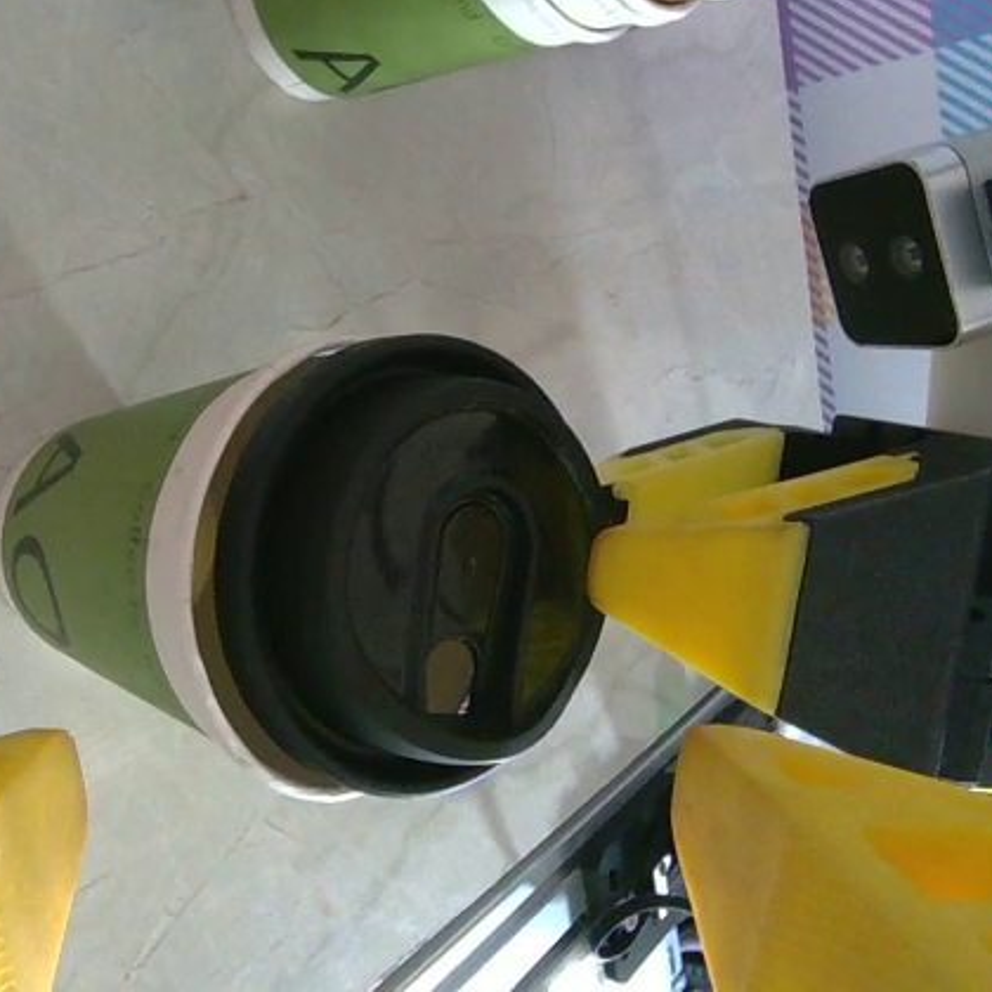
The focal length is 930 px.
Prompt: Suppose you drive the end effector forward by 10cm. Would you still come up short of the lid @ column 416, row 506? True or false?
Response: False

